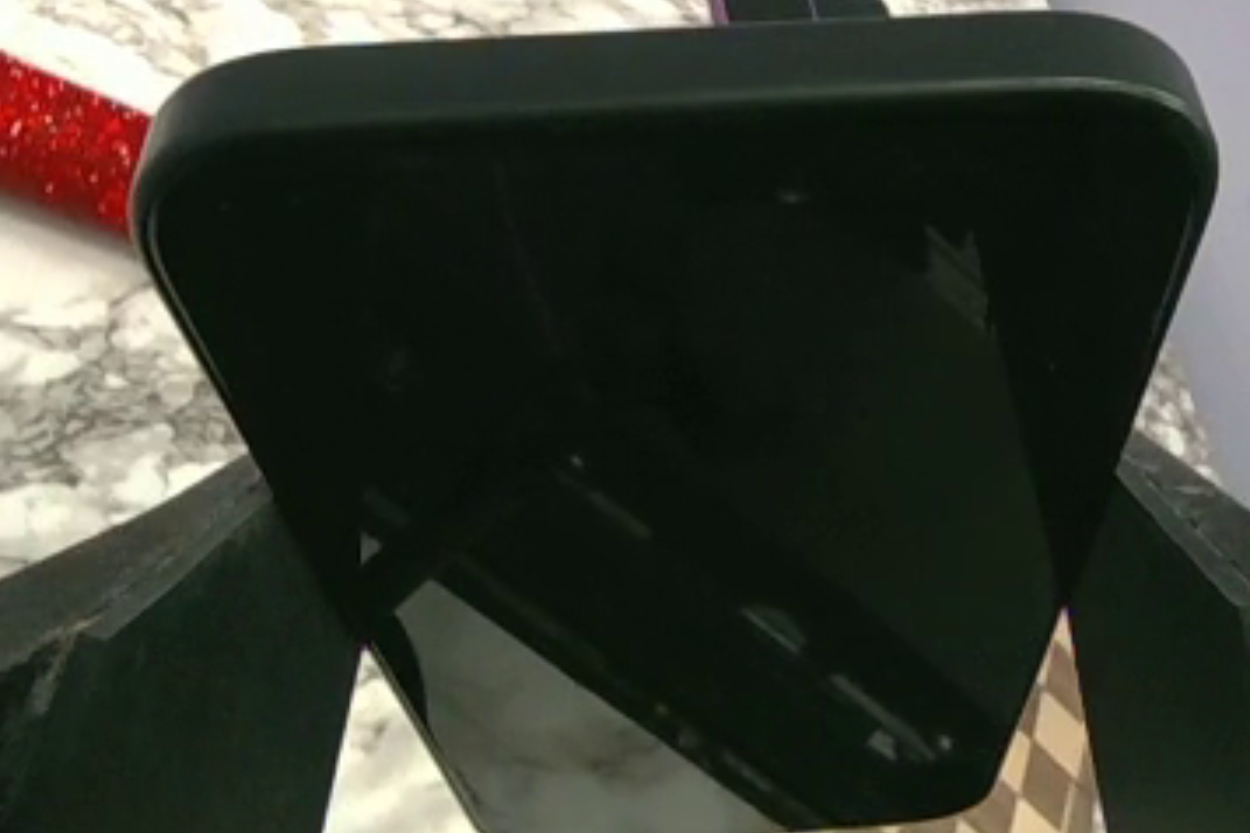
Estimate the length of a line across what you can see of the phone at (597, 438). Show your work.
Actual span ≈ 7.2 cm
Opposite edges: (256, 458), (1137, 408)
Apparent span = √((1137 − 256)² + (458 − 408)²) = 882 px
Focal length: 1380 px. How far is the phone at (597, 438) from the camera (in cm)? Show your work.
Depth = focal length × actual span / apparent span = 1380 × 7.2 / 882 = 11.3 cm
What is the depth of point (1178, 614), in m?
0.10
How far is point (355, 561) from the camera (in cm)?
12.5
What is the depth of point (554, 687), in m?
0.15
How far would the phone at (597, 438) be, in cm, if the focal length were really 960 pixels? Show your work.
Depth = focal length × actual span / apparent span = 960 × 7.2 / 882 = 7.8 cm
